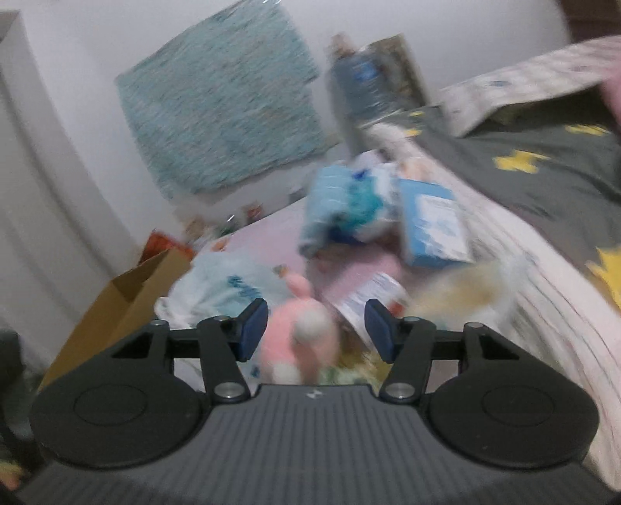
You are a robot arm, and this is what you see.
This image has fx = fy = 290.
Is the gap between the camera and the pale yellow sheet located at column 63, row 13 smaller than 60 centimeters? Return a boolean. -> pale yellow sheet not visible
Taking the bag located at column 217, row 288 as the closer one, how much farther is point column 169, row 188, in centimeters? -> 148.4 centimeters
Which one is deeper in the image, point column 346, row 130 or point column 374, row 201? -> point column 346, row 130
